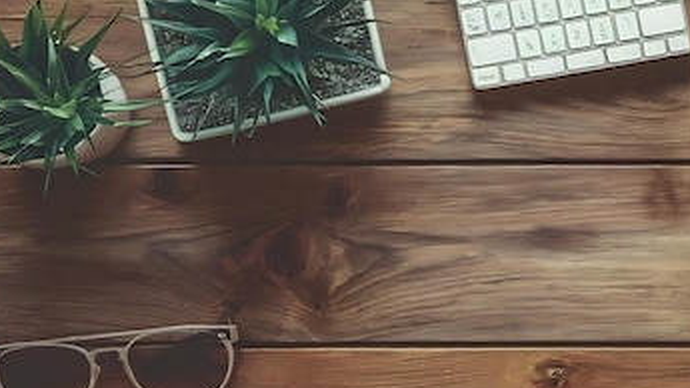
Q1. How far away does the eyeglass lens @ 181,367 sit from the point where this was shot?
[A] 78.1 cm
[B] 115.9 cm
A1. B

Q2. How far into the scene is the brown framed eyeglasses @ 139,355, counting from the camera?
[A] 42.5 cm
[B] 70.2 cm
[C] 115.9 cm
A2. C

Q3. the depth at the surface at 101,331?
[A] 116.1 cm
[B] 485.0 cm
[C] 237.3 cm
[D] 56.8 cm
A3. A

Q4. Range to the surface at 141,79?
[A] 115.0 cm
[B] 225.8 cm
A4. A

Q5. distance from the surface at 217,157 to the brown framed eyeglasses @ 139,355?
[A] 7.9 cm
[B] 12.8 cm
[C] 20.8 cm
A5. B

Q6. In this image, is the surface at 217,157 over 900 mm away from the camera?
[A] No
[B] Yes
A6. B

